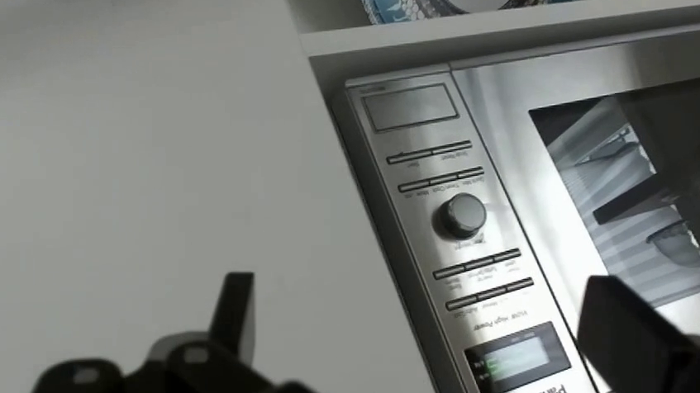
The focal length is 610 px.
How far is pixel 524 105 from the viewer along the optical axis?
0.485 metres

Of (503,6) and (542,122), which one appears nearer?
(542,122)

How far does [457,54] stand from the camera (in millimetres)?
488

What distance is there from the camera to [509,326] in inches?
15.92

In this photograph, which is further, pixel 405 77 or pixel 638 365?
pixel 405 77

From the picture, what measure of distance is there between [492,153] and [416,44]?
9.8 cm

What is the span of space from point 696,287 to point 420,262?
0.222 m

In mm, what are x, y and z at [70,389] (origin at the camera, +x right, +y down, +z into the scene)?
(-47, 32, 97)

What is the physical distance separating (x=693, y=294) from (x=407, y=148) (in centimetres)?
24.0

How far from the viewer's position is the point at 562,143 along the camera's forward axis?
1.585 feet

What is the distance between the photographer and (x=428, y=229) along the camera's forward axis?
41.4 centimetres

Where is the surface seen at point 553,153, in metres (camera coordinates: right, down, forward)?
(0.153, -0.032, 0.477)

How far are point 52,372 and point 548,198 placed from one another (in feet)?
1.338

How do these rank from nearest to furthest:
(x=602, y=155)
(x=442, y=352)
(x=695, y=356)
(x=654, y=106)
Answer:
1. (x=695, y=356)
2. (x=442, y=352)
3. (x=602, y=155)
4. (x=654, y=106)

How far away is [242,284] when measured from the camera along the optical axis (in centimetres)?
14.3

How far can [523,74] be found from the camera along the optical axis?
49.7 centimetres

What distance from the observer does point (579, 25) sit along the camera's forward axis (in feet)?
1.733
